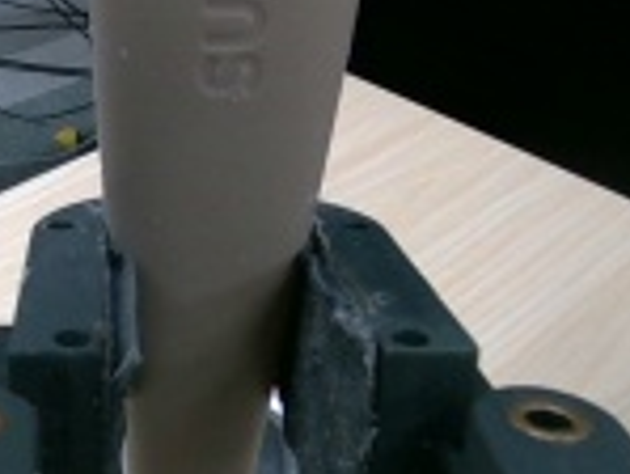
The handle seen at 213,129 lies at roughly 85 millimeters from the camera.
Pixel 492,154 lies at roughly 685 millimeters from the camera.
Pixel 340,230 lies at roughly 105 millimeters from the camera.
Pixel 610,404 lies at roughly 505 millimeters from the camera.
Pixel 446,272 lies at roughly 570 millimeters from the camera.
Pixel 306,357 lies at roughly 98 millimeters from the camera.
